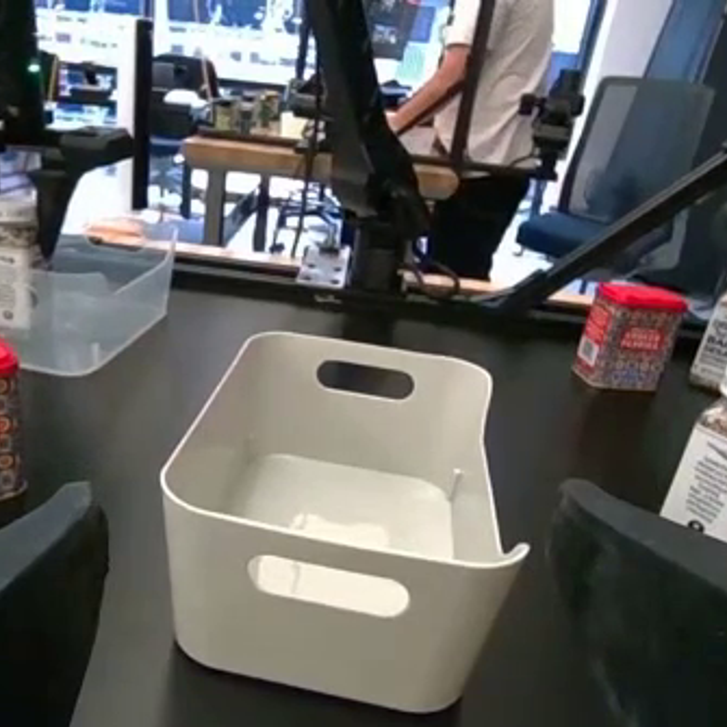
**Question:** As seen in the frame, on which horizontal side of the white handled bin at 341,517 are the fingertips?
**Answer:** Left.

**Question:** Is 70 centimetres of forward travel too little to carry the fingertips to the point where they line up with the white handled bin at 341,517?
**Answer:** No.

